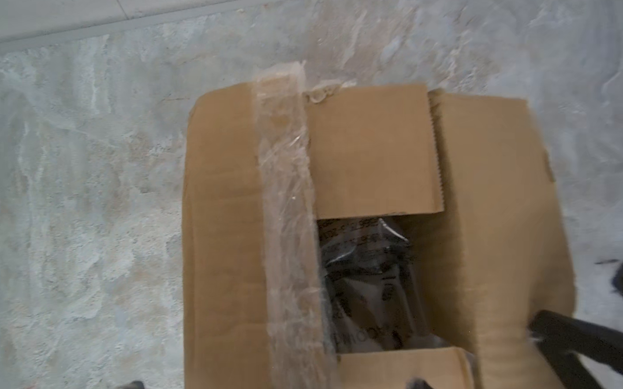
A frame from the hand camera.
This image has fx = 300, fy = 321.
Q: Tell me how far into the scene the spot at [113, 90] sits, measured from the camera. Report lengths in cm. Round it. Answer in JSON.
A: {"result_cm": 32}
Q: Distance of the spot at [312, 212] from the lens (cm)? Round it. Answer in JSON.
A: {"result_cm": 13}
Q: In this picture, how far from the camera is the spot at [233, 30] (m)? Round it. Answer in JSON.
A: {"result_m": 0.36}
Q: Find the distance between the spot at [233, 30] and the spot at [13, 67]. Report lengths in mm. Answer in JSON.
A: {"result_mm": 260}
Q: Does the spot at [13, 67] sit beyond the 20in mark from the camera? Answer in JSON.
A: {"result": false}
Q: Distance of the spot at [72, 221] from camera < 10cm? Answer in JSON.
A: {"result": false}
